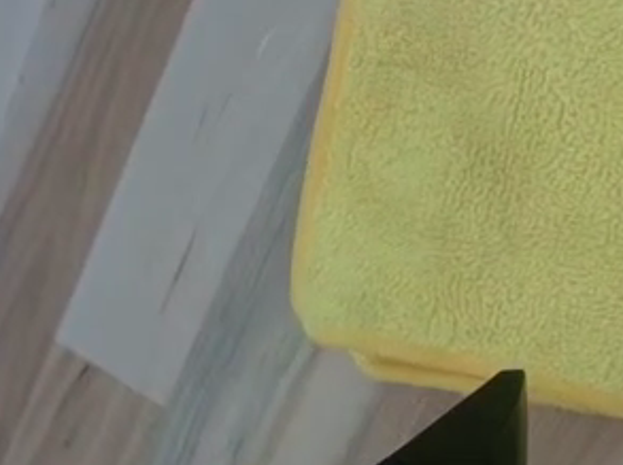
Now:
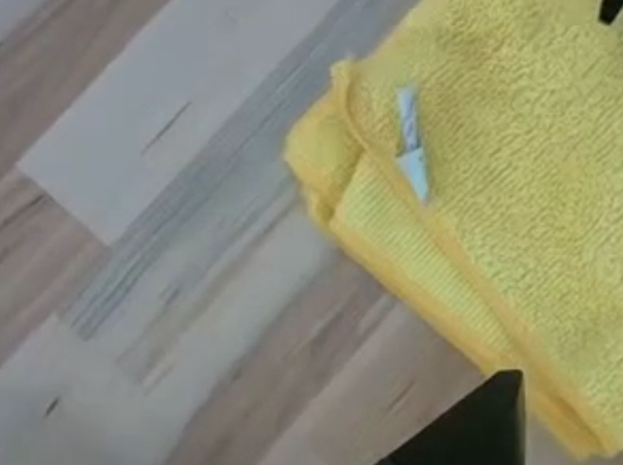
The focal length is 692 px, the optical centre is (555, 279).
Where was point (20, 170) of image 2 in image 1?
[60, 344]
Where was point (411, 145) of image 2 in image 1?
moved
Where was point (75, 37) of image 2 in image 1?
[66, 189]
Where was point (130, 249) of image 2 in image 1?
[184, 406]
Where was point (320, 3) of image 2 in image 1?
[298, 80]
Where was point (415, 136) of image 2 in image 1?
moved
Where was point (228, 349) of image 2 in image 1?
out of view
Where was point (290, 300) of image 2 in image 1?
[356, 432]
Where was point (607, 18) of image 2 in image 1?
moved
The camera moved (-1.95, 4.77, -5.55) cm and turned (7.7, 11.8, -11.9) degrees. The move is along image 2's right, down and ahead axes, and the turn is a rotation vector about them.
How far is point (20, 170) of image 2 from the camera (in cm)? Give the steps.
Match in image 1: (60, 344)
Lens distortion: too large to triangulate
Depth ≈ 23.6 cm
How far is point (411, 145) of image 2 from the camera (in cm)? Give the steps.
Match in image 1: it moved, so can't triangulate
Depth ≈ 22.3 cm
